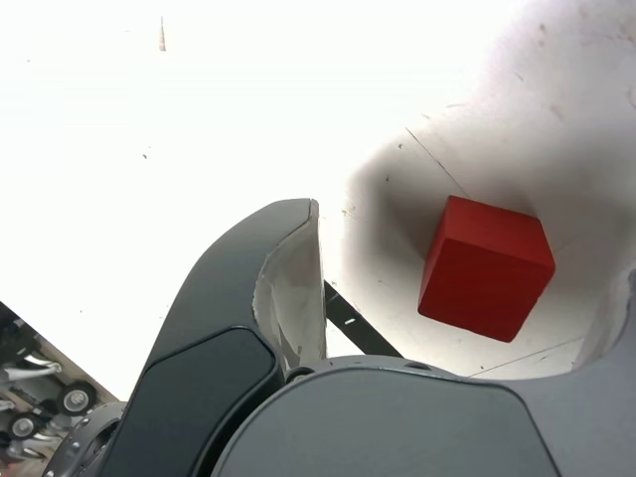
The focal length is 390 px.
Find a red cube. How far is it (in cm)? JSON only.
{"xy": [483, 265], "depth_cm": 14.4}
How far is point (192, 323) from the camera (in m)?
0.077
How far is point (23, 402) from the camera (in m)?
1.990
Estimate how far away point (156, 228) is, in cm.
24.7
